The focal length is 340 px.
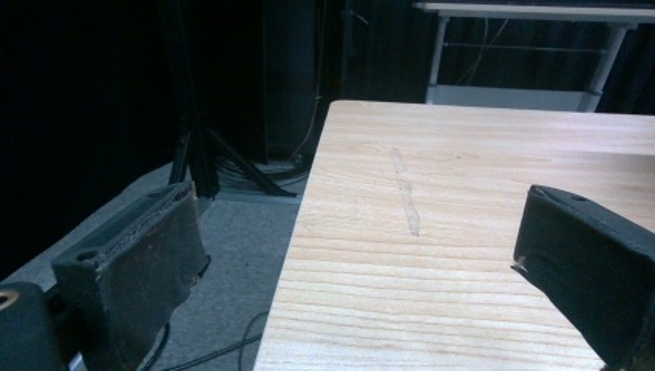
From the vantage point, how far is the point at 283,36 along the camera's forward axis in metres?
1.211

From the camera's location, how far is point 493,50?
128.2 cm
